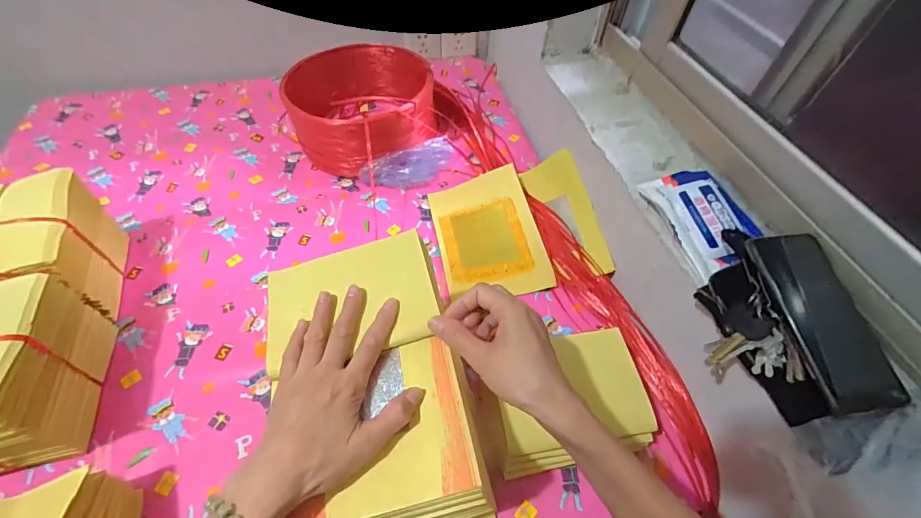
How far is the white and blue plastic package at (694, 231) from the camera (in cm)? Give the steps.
Endpoints: (672, 173), (736, 262)
True size ≈ 13.3 cm
Size in pixels = √((736 − 672)² + (262 − 173)²) = 110 px
Focal length ≈ 390 px
Depth = focal length × true size ÷ size in pixels = 390 × 13.3 ÷ 110 = 47.2 cm
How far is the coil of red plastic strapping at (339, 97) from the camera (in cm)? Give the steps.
Endpoints: (280, 98), (433, 98)
True size ≈ 29.0 cm
Size in pixels = 433 − 280 = 153 px
Depth = focal length × true size ÷ size in pixels = 390 × 29.0 ÷ 153 = 73.9 cm
